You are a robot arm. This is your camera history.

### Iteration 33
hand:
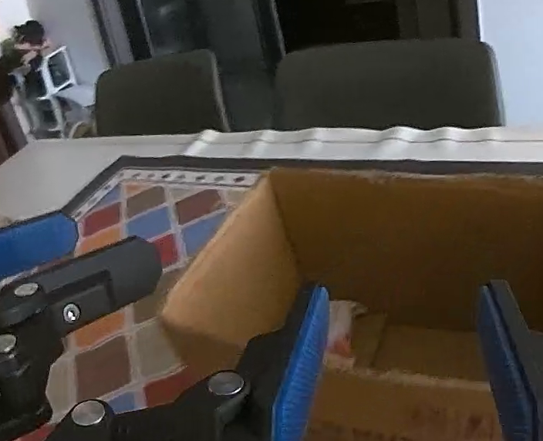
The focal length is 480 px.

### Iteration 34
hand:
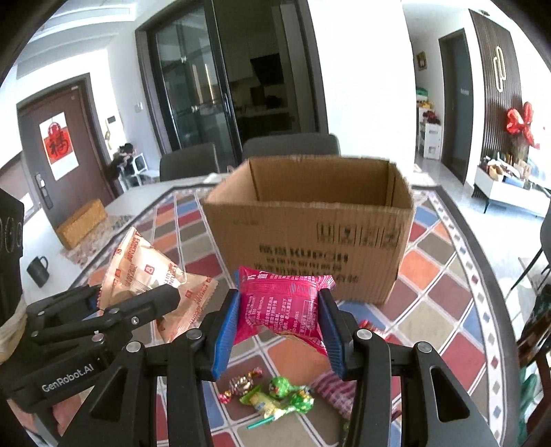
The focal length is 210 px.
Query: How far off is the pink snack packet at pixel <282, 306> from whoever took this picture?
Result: 106 mm
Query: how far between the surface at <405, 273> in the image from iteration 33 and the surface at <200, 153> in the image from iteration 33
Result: 519 mm
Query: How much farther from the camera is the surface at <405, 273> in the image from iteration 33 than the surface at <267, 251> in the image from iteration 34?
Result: 84 mm
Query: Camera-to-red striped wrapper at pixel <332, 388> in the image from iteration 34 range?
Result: 167 mm
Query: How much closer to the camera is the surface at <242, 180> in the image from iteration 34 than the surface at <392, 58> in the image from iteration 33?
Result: 348 mm
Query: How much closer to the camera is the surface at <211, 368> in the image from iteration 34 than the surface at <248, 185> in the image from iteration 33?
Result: 590 mm
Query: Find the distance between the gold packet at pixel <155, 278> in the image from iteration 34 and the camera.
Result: 126 mm
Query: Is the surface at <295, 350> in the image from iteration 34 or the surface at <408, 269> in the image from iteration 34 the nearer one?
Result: the surface at <295, 350> in the image from iteration 34
